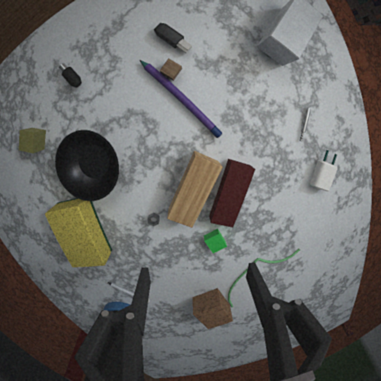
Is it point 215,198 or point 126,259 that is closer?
point 215,198

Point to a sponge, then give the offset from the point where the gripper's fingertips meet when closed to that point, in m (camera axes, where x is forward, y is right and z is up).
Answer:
(79,233), offset (0.113, -0.160, 0.002)

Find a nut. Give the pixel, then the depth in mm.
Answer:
[152, 222], 293 mm

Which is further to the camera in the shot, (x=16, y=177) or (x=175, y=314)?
(x=175, y=314)

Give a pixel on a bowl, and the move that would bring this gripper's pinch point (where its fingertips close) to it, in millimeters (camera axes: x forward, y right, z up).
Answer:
(86,165), offset (116, -149, 96)

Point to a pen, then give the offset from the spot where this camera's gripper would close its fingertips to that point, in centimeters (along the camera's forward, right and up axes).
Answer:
(182, 98), offset (8.5, -1.6, 17.0)

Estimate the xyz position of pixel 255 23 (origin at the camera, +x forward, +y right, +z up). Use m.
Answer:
(0.199, 0.086, 0.218)

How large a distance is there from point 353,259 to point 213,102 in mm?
453

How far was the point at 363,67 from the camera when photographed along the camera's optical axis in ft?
2.774

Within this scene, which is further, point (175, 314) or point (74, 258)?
point (175, 314)

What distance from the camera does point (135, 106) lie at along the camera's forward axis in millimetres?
238

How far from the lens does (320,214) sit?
0.303 meters

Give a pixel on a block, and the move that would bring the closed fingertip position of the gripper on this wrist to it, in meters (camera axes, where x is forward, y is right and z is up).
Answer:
(194,189), offset (0.103, -0.002, 0.063)

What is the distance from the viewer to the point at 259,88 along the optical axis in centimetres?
23.3

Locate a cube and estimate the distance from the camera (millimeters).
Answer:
(170, 69), 207 millimeters

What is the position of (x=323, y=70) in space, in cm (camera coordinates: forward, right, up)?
(22.0, 19.3, 17.3)

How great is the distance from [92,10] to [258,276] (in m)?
0.356

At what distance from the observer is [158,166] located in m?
0.268

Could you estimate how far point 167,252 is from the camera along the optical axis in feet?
1.042

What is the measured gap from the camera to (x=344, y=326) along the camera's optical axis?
133.0 cm

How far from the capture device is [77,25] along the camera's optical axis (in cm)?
18.9

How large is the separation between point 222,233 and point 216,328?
0.279m

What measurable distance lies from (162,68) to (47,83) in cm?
17.2
